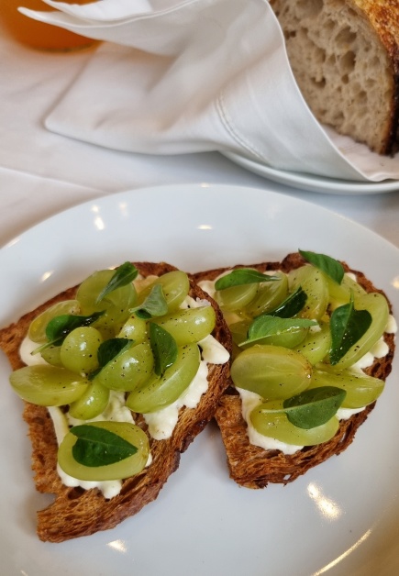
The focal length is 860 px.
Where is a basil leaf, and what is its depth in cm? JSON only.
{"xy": [273, 326], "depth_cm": 26.0}
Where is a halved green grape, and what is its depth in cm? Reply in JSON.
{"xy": [108, 469], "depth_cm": 24.1}
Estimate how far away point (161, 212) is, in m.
0.332
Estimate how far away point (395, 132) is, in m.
0.355
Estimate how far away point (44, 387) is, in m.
0.251
